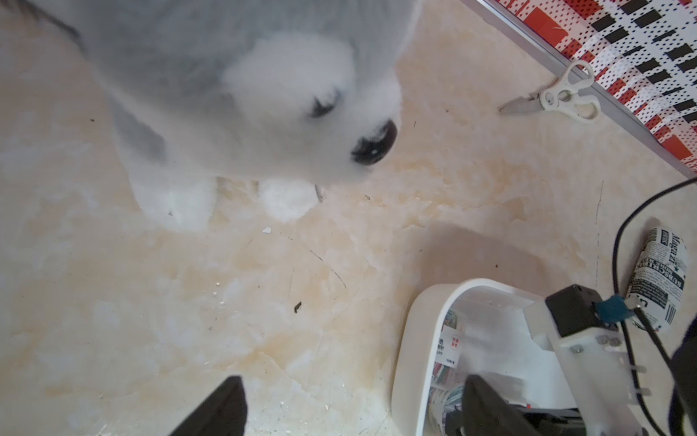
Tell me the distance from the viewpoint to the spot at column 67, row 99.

Roughly 20.9 cm.

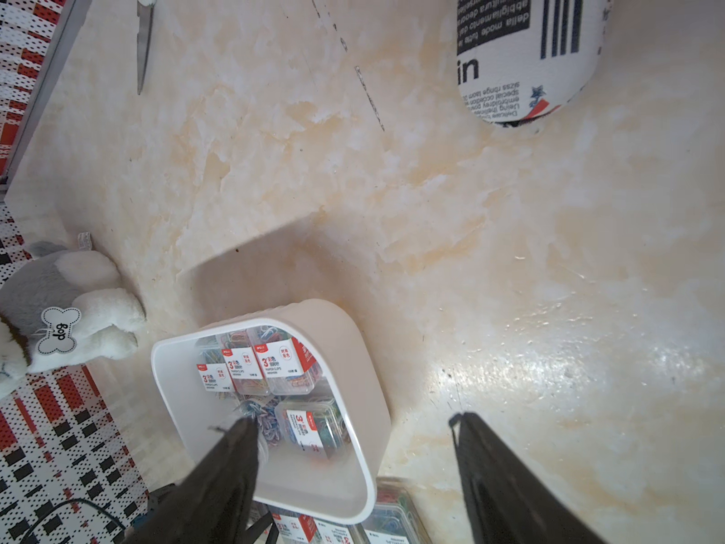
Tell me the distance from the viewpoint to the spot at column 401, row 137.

Roughly 19.9 cm.

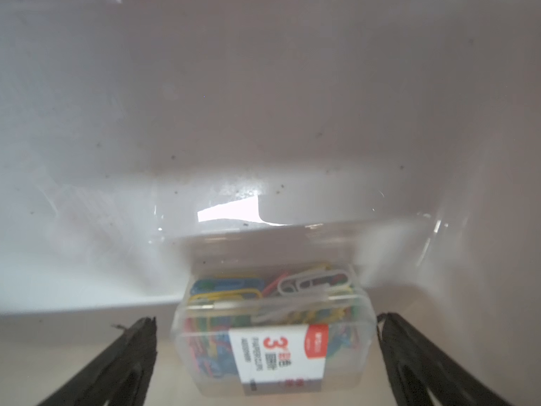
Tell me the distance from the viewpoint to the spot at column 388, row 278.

Roughly 10.9 cm.

